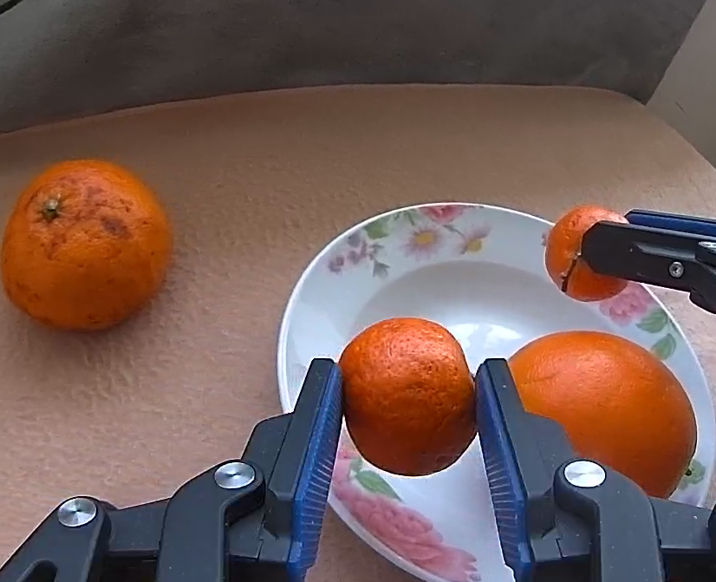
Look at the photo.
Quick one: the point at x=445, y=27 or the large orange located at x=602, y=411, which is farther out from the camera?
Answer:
The point at x=445, y=27.
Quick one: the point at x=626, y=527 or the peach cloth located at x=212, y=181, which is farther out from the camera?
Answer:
The peach cloth located at x=212, y=181.
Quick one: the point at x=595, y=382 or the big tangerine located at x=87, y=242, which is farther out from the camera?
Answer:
The big tangerine located at x=87, y=242.
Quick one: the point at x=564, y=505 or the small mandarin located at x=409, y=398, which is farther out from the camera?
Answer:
The small mandarin located at x=409, y=398.
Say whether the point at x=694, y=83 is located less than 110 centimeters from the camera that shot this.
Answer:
Yes.
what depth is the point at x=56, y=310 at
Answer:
0.175 meters.
